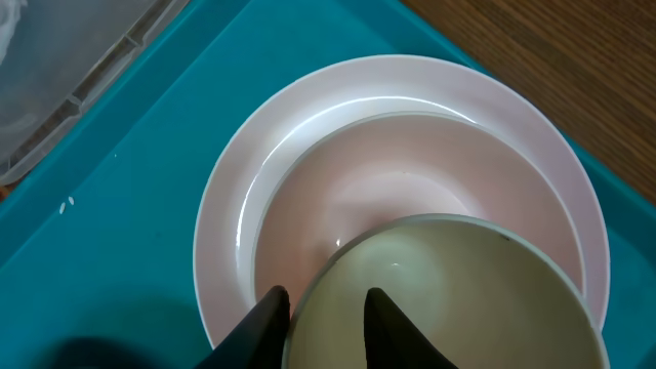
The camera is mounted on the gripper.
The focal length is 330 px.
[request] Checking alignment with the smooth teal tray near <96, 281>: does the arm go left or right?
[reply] left
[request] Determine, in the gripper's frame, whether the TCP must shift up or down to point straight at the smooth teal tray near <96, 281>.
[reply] down
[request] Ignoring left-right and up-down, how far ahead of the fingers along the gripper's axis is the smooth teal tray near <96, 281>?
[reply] 2.6 inches
